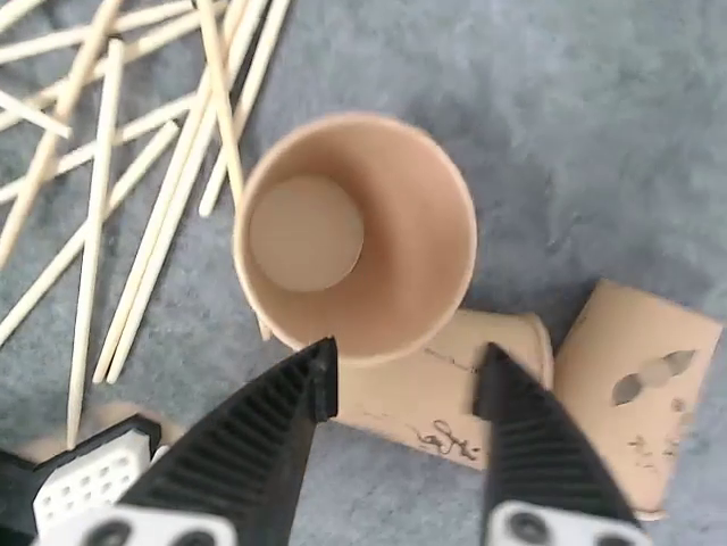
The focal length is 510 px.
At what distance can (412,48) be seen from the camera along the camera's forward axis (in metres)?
0.218

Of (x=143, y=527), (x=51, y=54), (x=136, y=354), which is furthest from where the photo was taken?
(x=136, y=354)

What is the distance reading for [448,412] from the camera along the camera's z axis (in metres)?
0.217

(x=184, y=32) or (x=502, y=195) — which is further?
(x=502, y=195)

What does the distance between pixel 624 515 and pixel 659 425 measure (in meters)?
0.159

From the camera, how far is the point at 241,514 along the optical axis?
0.080 metres

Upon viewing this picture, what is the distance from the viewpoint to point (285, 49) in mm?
213

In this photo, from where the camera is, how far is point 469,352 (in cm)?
21.8

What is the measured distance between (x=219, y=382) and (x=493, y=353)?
164mm

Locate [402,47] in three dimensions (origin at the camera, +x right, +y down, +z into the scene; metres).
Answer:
(0.019, -0.092, 0.217)

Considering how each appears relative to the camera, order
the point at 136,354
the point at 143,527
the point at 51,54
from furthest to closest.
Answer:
the point at 136,354
the point at 51,54
the point at 143,527

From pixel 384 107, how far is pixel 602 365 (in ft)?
0.477

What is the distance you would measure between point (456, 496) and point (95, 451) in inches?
7.32

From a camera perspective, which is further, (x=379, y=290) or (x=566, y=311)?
(x=566, y=311)

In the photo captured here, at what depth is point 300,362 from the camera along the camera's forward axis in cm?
11.9

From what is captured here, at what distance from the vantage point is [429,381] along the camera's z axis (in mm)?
216

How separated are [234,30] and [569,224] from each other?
171 millimetres

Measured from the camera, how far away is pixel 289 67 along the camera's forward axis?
0.708 feet

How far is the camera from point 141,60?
20.9 centimetres

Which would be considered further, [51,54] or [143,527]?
[51,54]

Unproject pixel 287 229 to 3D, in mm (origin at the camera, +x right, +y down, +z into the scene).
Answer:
(-32, -17, 234)

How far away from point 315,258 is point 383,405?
0.238 ft

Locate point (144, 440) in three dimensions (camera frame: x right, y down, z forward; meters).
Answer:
(-0.102, 0.083, 0.249)
